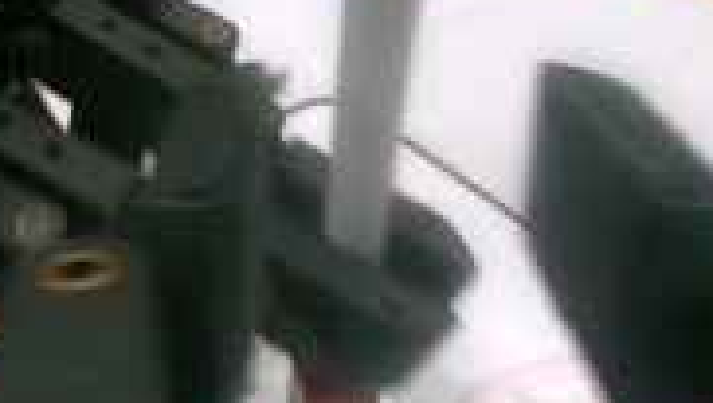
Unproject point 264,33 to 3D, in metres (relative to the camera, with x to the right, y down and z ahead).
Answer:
(-0.044, -0.081, 0.401)

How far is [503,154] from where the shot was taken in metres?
0.34

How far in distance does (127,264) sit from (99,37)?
0.10 metres

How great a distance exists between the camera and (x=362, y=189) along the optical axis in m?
0.13

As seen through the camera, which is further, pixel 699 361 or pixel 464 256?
pixel 464 256

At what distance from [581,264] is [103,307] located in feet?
0.16

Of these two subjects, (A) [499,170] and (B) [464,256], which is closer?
(B) [464,256]

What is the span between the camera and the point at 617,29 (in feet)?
1.36

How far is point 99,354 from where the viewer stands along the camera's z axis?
5.9cm

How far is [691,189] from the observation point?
7.5cm

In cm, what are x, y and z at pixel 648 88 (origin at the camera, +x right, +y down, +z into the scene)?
(12.9, -5.1, 37.7)

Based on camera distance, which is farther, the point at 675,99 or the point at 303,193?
the point at 675,99

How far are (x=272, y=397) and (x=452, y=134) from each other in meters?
0.14

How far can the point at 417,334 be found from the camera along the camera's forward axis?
0.14 m

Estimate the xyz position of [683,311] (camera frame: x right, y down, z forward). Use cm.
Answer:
(2.9, 1.0, 7.8)

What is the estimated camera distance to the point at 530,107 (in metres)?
0.37

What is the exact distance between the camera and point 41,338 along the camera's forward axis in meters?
0.06

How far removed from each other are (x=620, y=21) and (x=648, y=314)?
0.37 metres

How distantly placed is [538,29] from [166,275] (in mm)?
368

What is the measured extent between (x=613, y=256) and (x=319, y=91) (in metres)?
0.29

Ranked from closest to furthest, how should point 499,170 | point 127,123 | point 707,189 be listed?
point 707,189 < point 127,123 < point 499,170

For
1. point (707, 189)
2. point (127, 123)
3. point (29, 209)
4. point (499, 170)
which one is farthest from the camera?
point (499, 170)

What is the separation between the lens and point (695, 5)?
432mm
